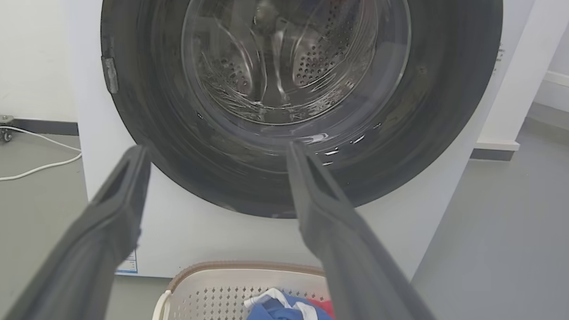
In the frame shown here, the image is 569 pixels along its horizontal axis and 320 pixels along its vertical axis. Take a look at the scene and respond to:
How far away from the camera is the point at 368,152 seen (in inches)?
20.52

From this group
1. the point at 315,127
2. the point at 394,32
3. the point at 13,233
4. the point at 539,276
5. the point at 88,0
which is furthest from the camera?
the point at 539,276

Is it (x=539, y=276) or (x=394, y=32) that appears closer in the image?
(x=394, y=32)

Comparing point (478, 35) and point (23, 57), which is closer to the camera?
point (478, 35)

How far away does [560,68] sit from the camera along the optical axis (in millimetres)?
1537

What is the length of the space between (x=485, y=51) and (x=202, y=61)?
36.6 cm

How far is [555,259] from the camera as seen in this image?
0.934m

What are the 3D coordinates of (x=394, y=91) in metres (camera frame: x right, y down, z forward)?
(0.152, -0.096, 0.499)

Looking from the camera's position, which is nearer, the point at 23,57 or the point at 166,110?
the point at 166,110

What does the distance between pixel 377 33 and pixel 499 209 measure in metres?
0.837

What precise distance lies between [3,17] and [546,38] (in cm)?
164.9

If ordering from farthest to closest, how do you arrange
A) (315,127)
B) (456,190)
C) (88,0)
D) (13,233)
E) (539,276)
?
(456,190)
(539,276)
(13,233)
(315,127)
(88,0)

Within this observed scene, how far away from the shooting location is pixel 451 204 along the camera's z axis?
1.061m

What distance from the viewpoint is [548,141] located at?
153.9cm

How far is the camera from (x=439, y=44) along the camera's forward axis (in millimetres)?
451

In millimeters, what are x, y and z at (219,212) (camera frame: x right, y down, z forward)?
(-111, 90, 585)

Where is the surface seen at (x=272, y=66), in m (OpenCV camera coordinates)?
(-0.018, -0.141, 0.509)

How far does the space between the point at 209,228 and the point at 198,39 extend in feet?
1.065

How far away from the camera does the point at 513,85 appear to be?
1.209 meters

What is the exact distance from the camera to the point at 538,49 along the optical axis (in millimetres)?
1139

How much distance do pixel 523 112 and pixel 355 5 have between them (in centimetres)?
108.6

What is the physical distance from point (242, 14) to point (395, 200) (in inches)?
15.41

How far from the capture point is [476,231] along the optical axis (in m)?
0.987
